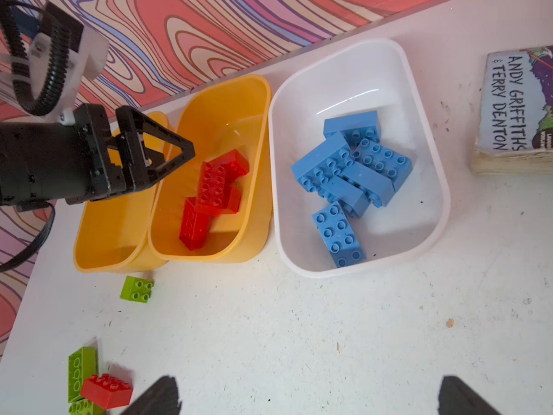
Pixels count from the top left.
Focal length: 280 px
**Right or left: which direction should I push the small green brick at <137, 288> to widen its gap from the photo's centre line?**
left

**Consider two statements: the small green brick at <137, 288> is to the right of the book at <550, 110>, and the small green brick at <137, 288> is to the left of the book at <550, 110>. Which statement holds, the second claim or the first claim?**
the second claim

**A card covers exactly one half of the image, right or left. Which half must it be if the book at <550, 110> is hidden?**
right

